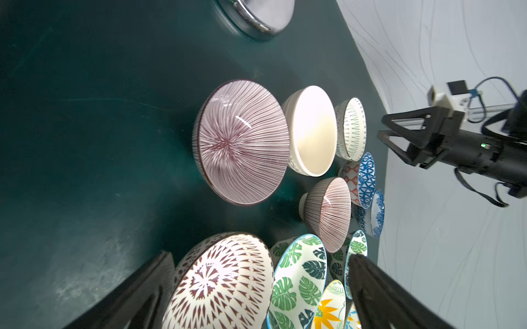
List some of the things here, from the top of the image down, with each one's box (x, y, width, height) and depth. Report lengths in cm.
- round silver metal object: [218, 0, 77, 39]; 22.5 cm
- brown starburst patterned bowl: [192, 80, 98, 125]; 21.9 cm
- blue white bowl: [338, 152, 38, 57]; 37.5 cm
- purple striped bowl: [299, 177, 52, 76]; 32.1 cm
- white green patterned bowl: [352, 189, 33, 50]; 42.6 cm
- brown starburst patterned bowl: [162, 232, 112, 97]; 20.1 cm
- green leaf patterned bowl: [267, 234, 60, 95]; 28.3 cm
- white green patterned bowl: [270, 237, 28, 32]; 22.8 cm
- white green patterned bowl: [311, 280, 35, 49]; 33.1 cm

